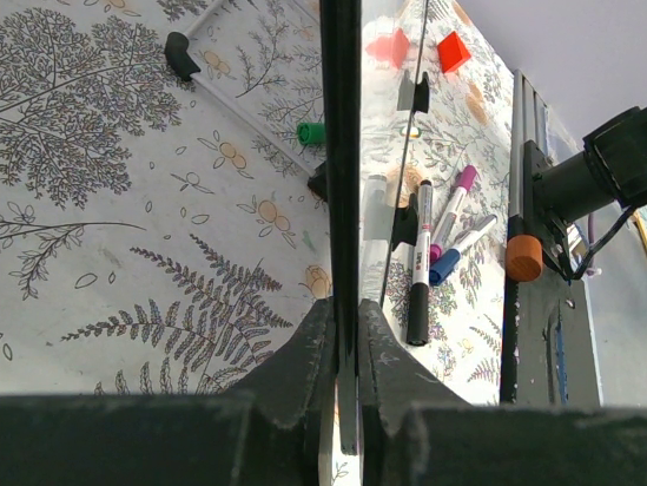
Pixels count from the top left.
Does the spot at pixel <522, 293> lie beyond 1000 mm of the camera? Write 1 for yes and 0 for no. 0
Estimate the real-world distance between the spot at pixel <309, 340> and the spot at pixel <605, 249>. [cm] 66.3
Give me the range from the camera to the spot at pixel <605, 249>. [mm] 651
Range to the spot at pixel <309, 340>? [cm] 10.7
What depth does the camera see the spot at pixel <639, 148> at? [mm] 442
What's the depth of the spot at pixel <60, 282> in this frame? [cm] 17.5
